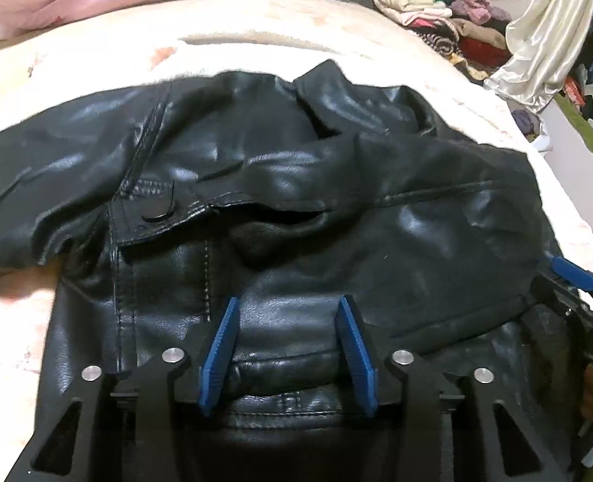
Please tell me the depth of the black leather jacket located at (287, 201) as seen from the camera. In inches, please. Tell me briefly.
5.4in, roughly.
